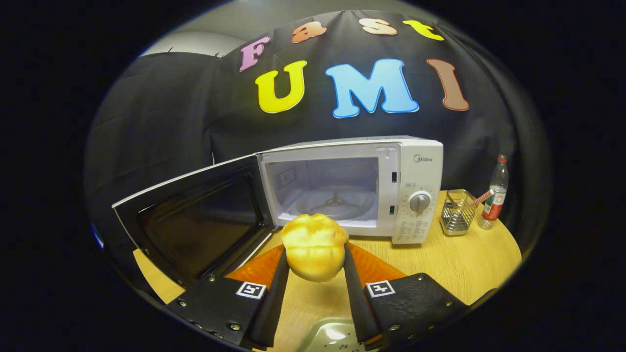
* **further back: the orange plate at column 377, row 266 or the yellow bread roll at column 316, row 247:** yellow bread roll
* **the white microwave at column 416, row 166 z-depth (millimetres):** 229
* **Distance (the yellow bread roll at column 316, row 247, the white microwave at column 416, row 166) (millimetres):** 217
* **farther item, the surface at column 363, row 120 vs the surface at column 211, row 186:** surface at column 363, row 120
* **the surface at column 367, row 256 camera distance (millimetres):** 112
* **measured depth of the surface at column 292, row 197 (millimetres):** 472
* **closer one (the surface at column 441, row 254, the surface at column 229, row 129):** surface at column 441, row 254
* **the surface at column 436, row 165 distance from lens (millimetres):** 214
